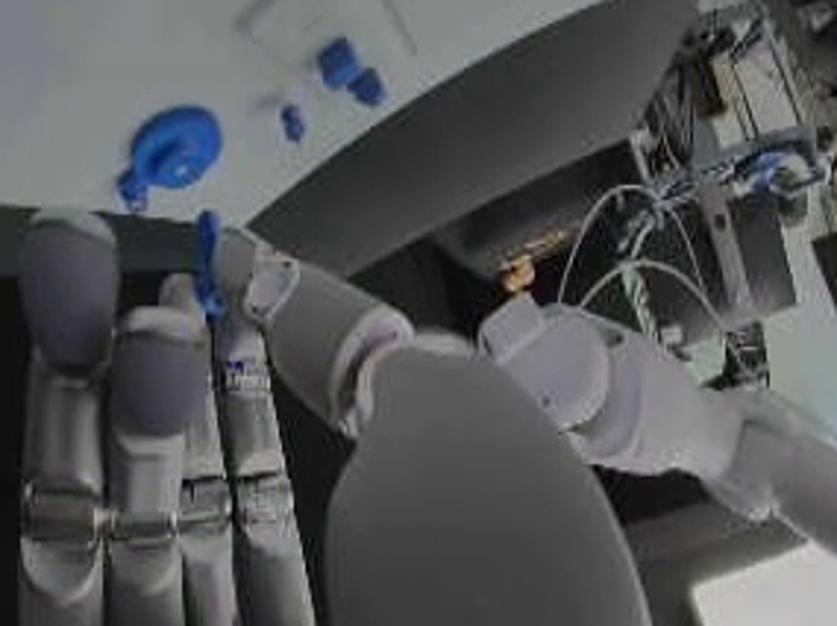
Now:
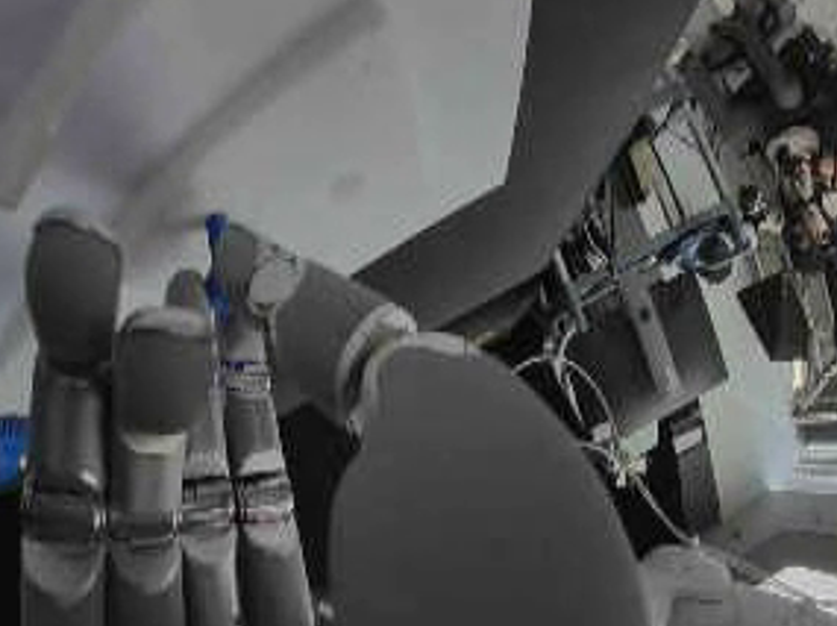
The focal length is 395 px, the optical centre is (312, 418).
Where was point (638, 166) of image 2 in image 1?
[719, 76]
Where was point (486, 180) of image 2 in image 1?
out of view
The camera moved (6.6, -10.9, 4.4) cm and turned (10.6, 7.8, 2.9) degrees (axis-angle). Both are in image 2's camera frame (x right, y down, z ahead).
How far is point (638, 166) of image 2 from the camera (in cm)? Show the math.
Match in image 1: (719, 76)
Lens distortion: too large to triangulate
Estimated depth ≈ 88.5 cm
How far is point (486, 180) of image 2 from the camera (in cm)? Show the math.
Match in image 1: out of view, so can't triangulate
Estimated depth ≈ 19.7 cm
